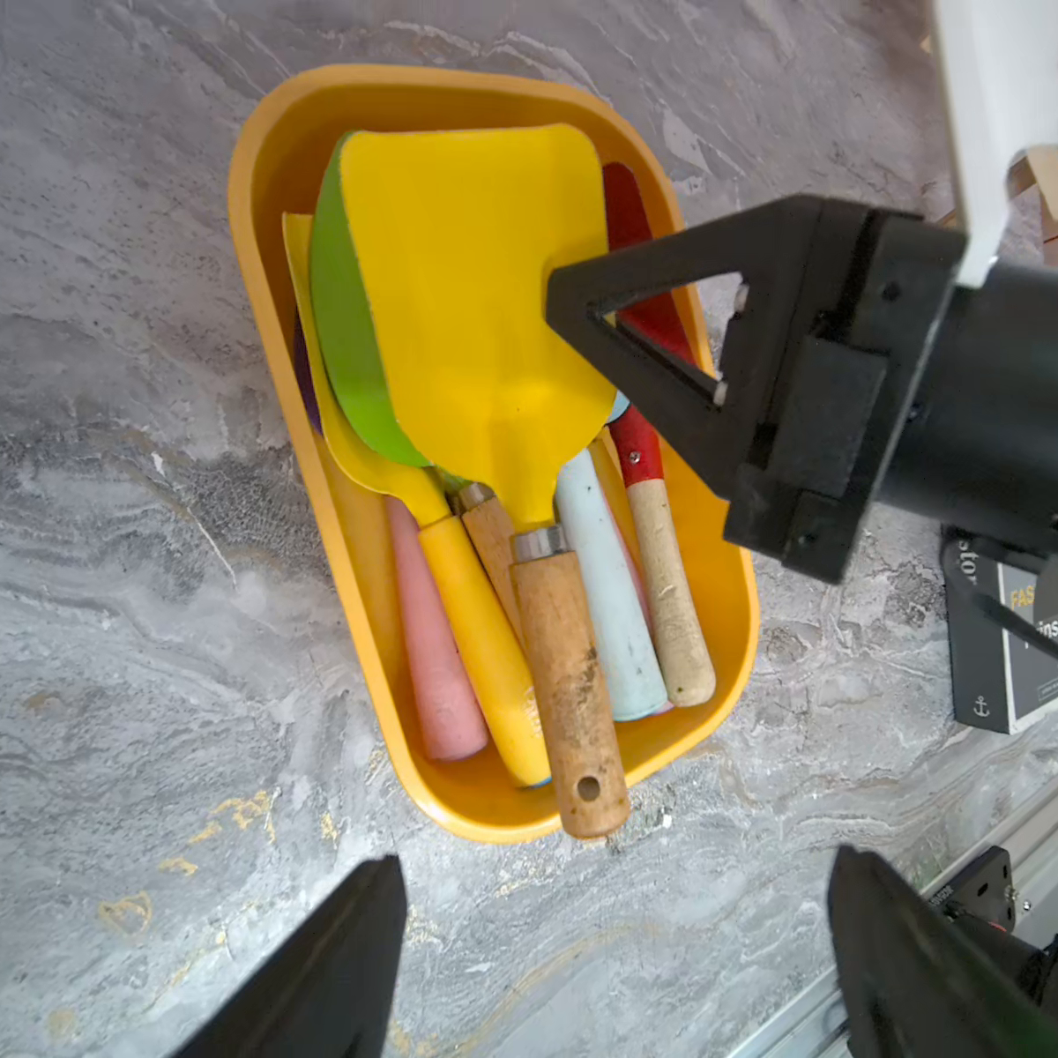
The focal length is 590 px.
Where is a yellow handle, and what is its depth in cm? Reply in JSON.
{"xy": [484, 631], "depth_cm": 21.6}
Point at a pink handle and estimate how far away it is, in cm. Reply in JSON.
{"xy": [433, 659], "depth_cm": 22.1}
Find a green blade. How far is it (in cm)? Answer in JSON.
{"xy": [345, 338], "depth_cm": 16.3}
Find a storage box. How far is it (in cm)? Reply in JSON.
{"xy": [468, 812], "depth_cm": 20.1}
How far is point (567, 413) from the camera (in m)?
0.167
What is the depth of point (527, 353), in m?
0.160
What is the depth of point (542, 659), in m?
0.164
